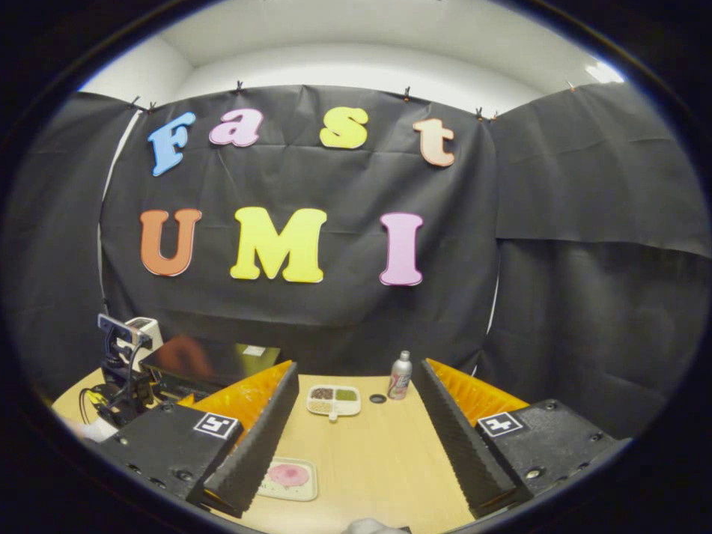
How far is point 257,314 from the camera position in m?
0.79

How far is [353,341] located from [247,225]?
0.61m

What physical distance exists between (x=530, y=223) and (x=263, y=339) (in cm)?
110.0

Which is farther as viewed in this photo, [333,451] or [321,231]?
[321,231]

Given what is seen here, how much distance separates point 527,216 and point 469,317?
519 millimetres

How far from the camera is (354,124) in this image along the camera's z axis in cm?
82.5

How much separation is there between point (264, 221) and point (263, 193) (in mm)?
118

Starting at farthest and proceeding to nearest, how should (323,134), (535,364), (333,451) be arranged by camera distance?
(323,134)
(535,364)
(333,451)

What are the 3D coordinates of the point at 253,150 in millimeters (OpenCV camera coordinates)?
(-389, -505, 750)

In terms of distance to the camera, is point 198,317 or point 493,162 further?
point 493,162

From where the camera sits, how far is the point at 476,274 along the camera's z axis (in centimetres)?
87.5

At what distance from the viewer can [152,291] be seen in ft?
2.13

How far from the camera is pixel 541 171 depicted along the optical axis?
24.19 inches

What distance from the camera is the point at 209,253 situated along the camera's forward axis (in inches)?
28.69

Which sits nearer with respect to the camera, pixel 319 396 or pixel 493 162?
pixel 319 396

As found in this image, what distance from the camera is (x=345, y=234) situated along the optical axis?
2.726 ft

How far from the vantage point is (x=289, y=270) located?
2.652 feet

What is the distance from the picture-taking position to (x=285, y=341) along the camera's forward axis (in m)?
0.80

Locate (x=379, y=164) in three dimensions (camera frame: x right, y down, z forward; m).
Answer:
(0.092, -0.447, 0.839)

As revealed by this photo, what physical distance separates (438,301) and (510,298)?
0.30 meters

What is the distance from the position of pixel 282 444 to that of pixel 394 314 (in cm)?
61.8

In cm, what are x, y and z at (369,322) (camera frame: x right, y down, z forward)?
(4.9, 22.5, 83.6)

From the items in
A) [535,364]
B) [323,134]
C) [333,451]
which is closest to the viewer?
[333,451]
